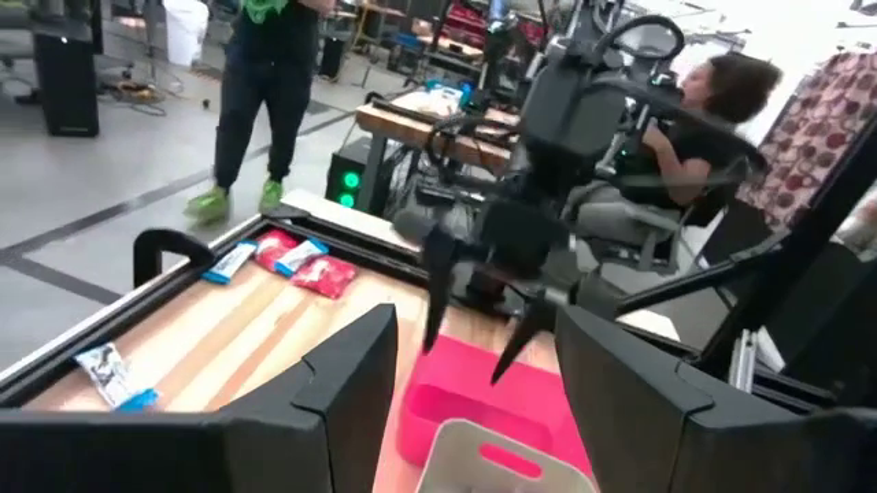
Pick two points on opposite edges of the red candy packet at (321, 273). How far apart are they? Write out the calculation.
Real size ≈ 6.9 cm
Edge pixels: (303, 267), (348, 284)
Apparent size = √((348 - 303)² + (284 - 267)²) = 48 px
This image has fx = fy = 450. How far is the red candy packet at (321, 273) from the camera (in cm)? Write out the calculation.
Distance = focal length · real size / apparent size = 450 · 6.9 / 48 = 64.7 cm
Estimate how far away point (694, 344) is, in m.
0.721
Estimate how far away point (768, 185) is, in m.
3.205
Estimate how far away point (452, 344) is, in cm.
49.7
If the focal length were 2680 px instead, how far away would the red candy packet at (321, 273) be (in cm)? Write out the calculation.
Distance = focal length · real size / apparent size = 2680 · 6.9 / 48 = 385.2 cm
